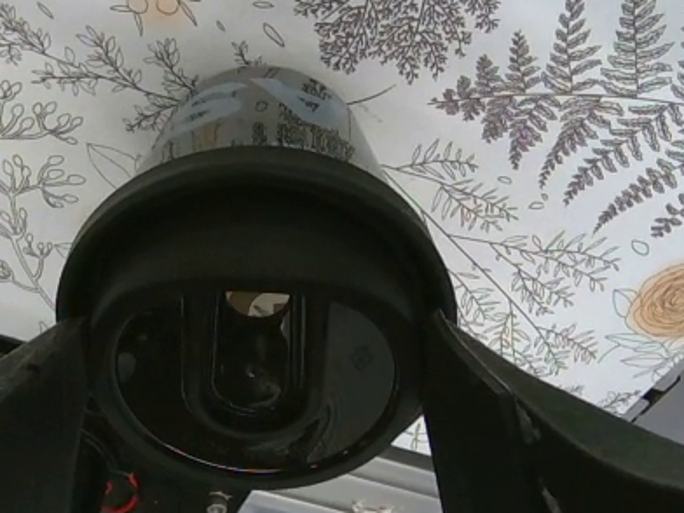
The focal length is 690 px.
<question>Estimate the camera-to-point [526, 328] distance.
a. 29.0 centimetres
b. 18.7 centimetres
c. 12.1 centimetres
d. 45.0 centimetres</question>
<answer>a</answer>
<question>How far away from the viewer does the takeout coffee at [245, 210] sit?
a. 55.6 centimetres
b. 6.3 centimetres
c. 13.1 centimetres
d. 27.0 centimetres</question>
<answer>c</answer>
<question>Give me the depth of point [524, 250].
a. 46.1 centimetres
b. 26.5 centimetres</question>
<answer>b</answer>
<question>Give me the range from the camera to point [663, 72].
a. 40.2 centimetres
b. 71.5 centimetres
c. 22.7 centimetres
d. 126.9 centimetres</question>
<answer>c</answer>
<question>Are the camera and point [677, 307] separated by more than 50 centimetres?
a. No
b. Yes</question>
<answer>a</answer>
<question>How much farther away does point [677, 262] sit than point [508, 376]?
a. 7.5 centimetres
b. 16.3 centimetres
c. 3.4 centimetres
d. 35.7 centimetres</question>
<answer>b</answer>
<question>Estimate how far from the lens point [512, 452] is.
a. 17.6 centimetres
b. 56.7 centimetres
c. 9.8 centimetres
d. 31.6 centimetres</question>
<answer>c</answer>
